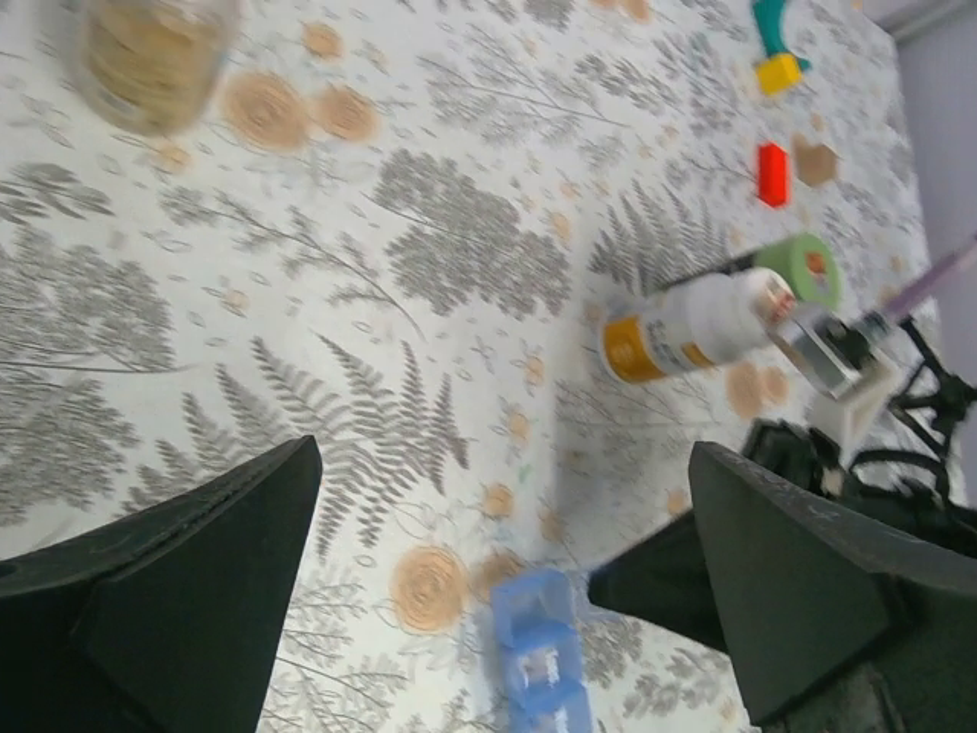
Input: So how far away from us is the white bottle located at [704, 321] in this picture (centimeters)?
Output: It's about 34.0 cm away.
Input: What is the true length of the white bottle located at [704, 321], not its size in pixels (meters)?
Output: Around 0.112 m long.
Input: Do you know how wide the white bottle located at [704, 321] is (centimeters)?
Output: That'd be about 4.6 cm.
